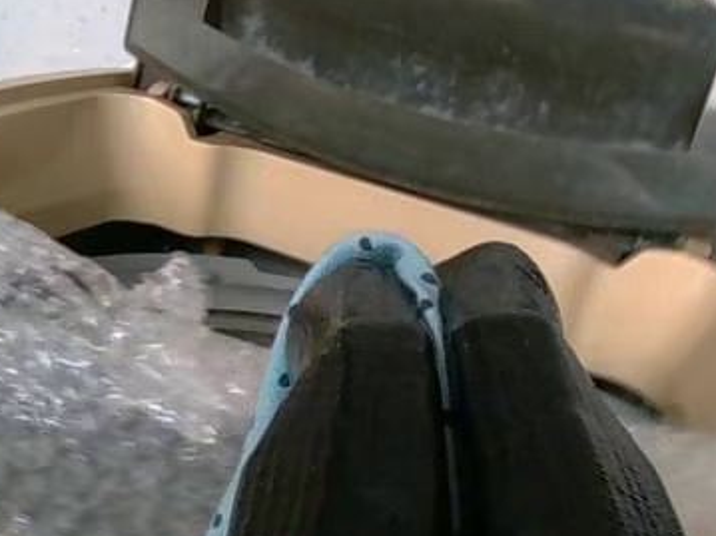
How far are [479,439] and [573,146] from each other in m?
0.402

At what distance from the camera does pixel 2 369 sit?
0.225 meters

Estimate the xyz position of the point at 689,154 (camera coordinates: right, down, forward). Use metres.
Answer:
(0.176, -0.061, 0.429)

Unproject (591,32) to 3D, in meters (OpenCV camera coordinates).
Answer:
(0.129, -0.130, 0.441)

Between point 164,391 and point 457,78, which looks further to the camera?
point 457,78

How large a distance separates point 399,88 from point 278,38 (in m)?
0.083

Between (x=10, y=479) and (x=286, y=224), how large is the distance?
287 millimetres

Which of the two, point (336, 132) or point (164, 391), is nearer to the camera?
point (164, 391)

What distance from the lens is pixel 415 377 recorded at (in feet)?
0.225

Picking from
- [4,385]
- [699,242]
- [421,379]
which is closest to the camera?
[421,379]

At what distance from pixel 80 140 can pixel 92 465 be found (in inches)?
11.84

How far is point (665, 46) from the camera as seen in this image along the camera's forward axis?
0.430 metres

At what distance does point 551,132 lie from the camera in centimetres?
46.1

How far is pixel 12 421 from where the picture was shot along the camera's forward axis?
0.221m

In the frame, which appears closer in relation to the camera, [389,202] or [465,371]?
[465,371]

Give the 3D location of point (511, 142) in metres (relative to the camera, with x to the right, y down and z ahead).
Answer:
(0.085, -0.070, 0.446)

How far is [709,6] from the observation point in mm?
419

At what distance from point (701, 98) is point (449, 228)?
0.152 metres

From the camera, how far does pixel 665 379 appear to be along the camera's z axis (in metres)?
0.436

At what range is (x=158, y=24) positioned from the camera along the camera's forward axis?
1.628 feet

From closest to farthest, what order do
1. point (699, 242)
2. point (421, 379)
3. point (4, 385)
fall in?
point (421, 379) < point (4, 385) < point (699, 242)

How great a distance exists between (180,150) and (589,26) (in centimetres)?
25.0

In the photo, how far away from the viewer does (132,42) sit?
0.500 m
